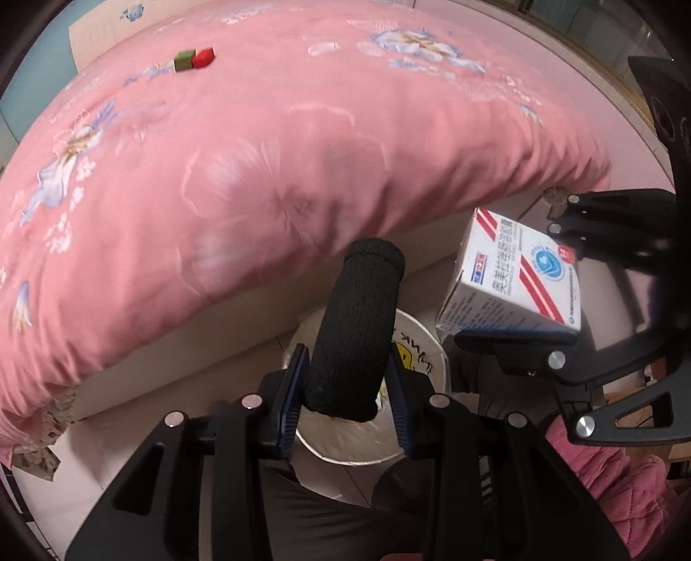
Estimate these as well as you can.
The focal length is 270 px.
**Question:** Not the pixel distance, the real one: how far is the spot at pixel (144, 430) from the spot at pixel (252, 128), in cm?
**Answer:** Best guess: 80.3cm.

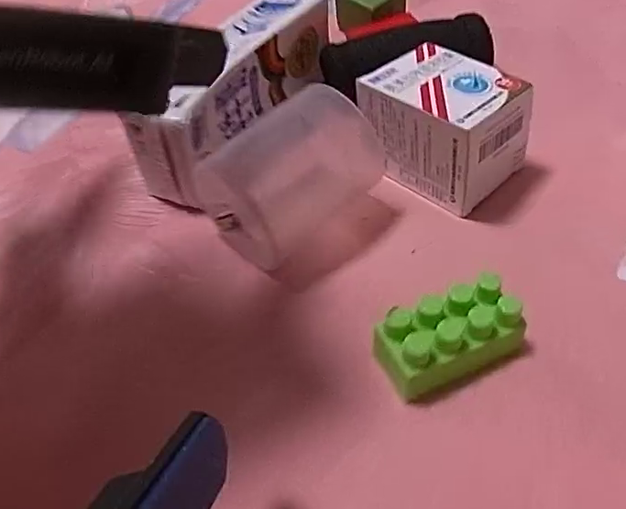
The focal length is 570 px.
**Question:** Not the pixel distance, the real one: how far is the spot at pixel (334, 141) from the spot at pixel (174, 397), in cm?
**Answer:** Best guess: 10.6cm.

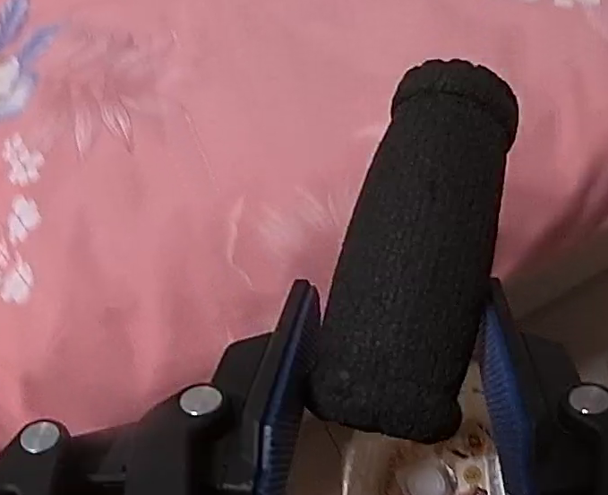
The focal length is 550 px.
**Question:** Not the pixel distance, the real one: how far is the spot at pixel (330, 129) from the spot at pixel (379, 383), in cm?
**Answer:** Best guess: 21.1cm.

